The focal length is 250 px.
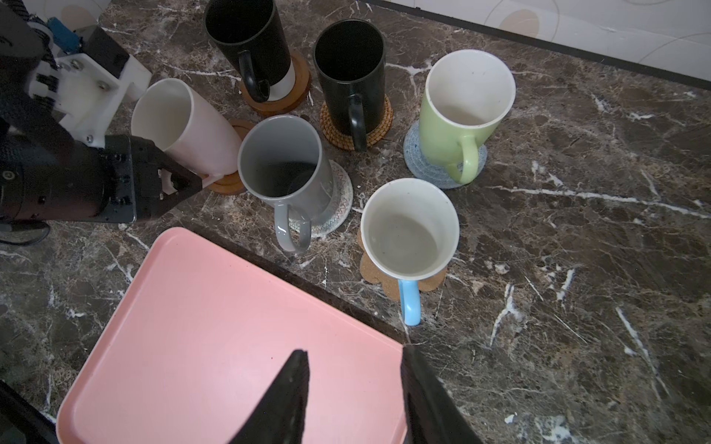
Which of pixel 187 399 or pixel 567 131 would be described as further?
pixel 567 131

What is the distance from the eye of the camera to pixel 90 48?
0.20 m

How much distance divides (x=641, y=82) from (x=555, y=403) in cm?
40.5

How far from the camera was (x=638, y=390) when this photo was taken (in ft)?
0.84

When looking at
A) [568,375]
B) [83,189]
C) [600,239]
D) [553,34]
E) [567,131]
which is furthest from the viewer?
[553,34]

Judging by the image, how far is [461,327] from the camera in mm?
289

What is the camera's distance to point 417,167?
33.5 centimetres

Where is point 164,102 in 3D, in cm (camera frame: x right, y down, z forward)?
(-21.9, -12.7, 28.5)

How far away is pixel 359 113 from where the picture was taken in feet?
0.89

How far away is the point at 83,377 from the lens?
0.31 m

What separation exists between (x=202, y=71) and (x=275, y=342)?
0.42m

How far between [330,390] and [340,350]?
0.04 meters

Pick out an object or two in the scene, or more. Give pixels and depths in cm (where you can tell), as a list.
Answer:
- blue-grey coaster (423,165): 33.5 cm
- paw-shaped coaster (369,265)
- whitish woven coaster (341,200): 33.4 cm
- rattan coaster (334,134): 35.9 cm
- white mug (180,123)
- desk (577,230): 30.0 cm

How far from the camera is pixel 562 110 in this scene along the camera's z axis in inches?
13.31

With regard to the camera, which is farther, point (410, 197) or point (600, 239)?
point (600, 239)

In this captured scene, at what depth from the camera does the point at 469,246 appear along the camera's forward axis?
0.31 meters

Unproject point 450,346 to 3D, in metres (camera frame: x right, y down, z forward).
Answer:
(0.109, 0.135, 0.285)

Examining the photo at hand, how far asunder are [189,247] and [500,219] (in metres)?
0.41
